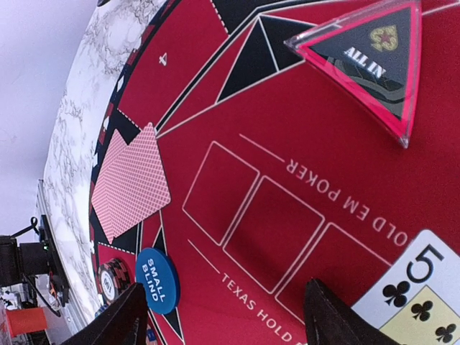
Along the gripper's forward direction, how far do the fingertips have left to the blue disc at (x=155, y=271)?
About 4.8 centimetres.
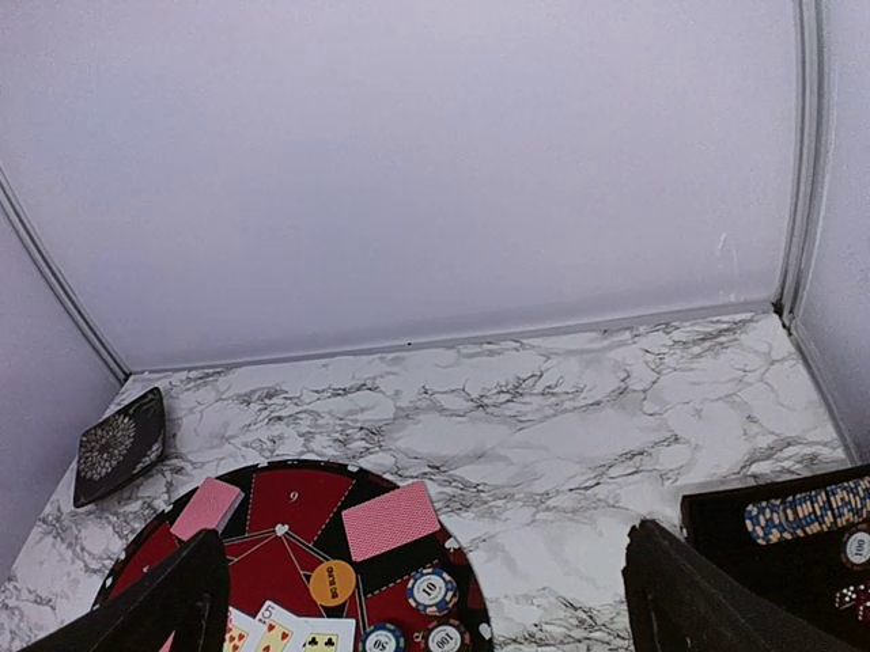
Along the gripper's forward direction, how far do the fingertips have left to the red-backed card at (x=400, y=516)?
About 24.7 centimetres.
